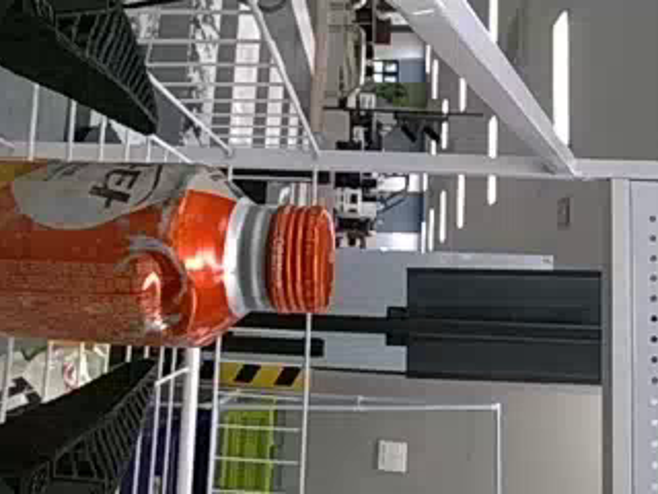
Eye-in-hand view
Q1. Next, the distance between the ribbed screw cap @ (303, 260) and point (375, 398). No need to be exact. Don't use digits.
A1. One hundred eighty-two centimetres.

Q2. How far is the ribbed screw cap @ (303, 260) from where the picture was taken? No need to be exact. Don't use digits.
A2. Fourteen centimetres.

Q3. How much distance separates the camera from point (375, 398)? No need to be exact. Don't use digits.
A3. One hundred eighty-four centimetres.

